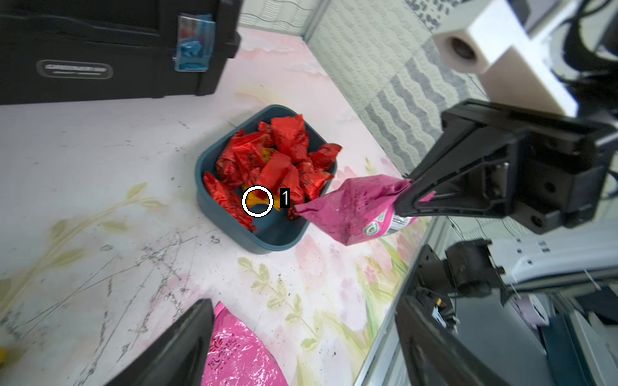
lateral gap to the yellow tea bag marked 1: 7 centimeters to the left
